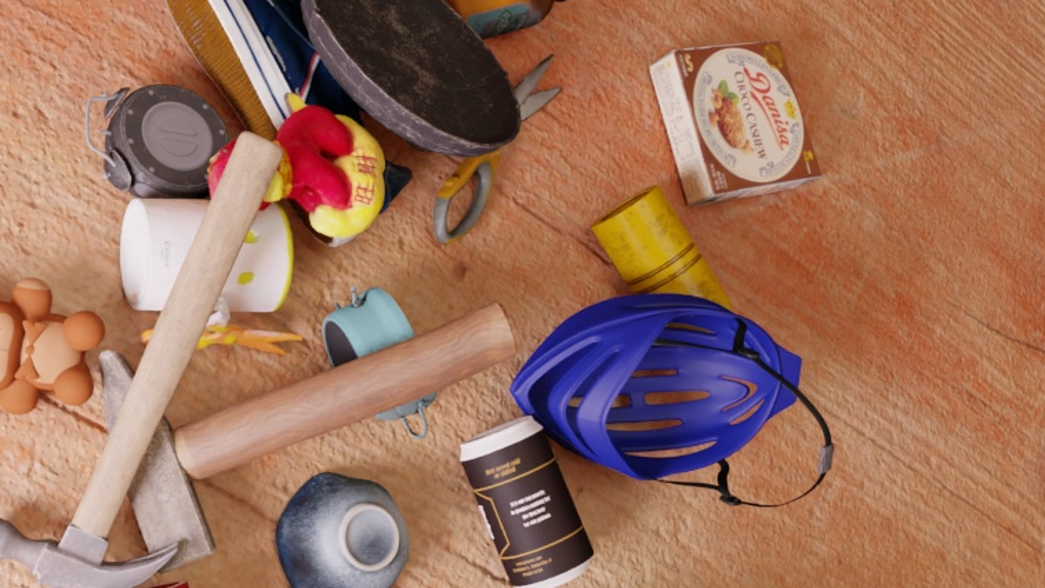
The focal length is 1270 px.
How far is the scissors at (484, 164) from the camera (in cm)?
108.4
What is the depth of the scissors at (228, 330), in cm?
92.6
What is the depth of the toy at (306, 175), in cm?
89.6
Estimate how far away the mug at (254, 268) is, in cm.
92.1
